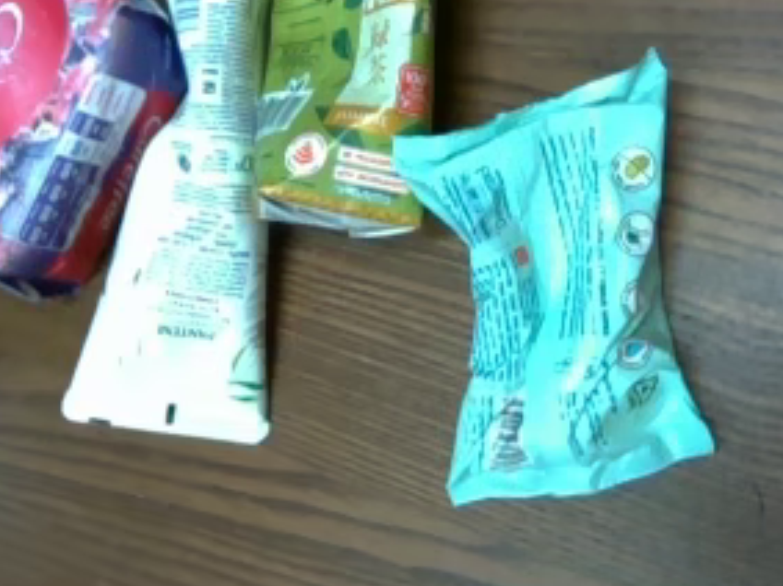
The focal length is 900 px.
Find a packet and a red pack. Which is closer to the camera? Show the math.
Packet: at (540, 181), depth: about 26.2 cm
Red pack: at (23, 98), depth: about 34.1 cm
Comparison: 26.2 < 34.1
Answer: packet
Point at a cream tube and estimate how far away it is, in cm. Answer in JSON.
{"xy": [170, 371], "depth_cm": 33.3}
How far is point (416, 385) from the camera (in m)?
0.32
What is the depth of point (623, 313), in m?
0.25
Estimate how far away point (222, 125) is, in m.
0.32
